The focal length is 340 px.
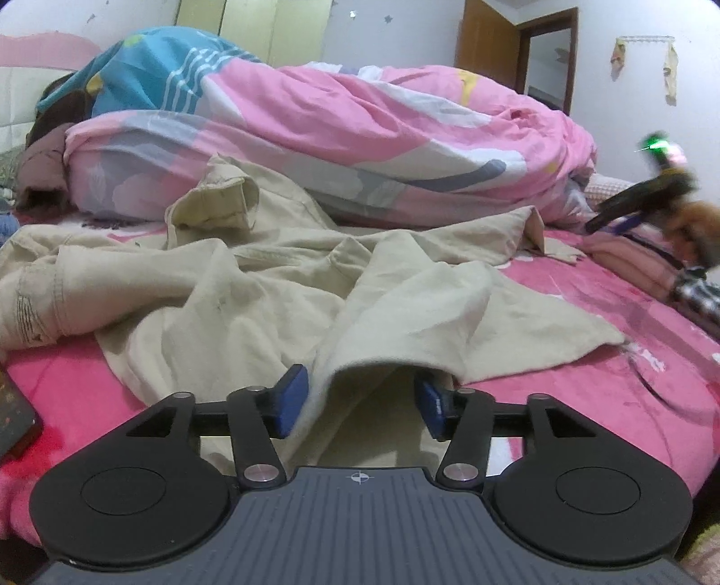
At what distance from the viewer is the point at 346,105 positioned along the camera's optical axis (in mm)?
433

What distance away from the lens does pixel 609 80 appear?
128.4 cm

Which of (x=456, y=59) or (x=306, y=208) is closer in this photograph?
(x=306, y=208)

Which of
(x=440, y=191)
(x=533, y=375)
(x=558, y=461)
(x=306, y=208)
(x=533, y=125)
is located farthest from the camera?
(x=533, y=125)

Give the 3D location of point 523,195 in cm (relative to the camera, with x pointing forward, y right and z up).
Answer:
(63.0, 33.8, 20.6)

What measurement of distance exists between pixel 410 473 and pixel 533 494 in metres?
0.03

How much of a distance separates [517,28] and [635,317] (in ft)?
9.59

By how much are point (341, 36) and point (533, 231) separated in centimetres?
245.0

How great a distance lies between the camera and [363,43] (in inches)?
82.78

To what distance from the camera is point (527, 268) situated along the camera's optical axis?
0.51m

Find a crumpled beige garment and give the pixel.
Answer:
(269, 279)

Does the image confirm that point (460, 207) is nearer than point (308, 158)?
No

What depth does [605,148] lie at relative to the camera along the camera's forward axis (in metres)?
1.45

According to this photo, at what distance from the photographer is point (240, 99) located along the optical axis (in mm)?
414

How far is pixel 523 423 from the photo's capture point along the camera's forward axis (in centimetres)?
8.8

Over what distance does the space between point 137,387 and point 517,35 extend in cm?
324.3

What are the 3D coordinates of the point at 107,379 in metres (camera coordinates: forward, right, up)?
(0.161, -0.157, -0.053)

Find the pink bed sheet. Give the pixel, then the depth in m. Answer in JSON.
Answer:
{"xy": [585, 396], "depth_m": 0.217}

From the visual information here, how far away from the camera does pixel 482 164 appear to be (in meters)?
0.51
